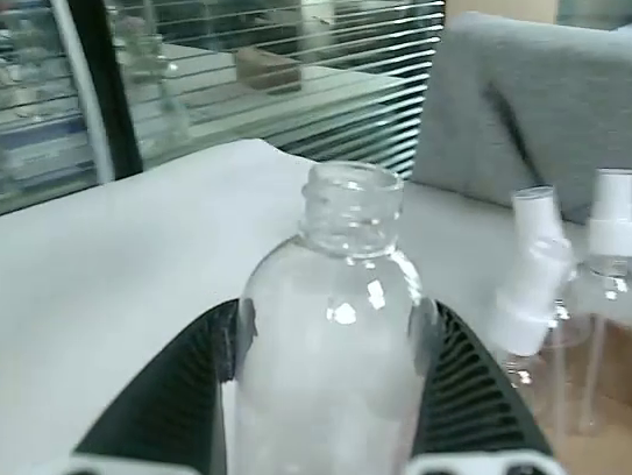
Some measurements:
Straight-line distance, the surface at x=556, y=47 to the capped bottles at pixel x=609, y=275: 14.5 centimetres.
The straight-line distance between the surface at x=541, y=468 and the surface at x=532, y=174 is 36.0 centimetres.
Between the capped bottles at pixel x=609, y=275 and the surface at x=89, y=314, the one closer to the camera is the capped bottles at pixel x=609, y=275.
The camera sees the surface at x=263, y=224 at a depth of 54.8 centimetres.
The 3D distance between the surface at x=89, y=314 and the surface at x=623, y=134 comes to 40.9 centimetres.
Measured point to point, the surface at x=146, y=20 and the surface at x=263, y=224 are 31.8 centimetres apart.
